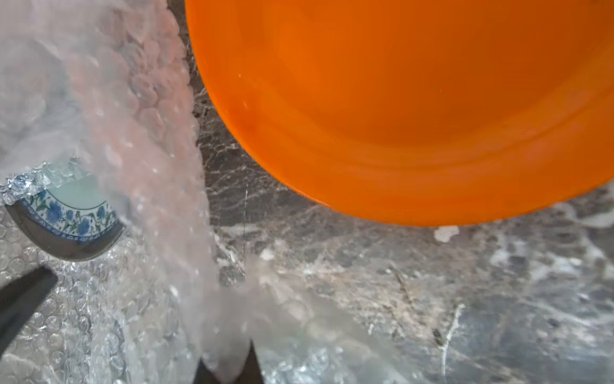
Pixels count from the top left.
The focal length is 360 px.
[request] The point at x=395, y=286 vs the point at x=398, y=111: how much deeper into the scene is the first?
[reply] 2.3 cm
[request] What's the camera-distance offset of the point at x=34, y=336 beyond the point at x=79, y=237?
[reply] 6.1 cm
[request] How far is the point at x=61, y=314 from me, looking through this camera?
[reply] 23.5 cm
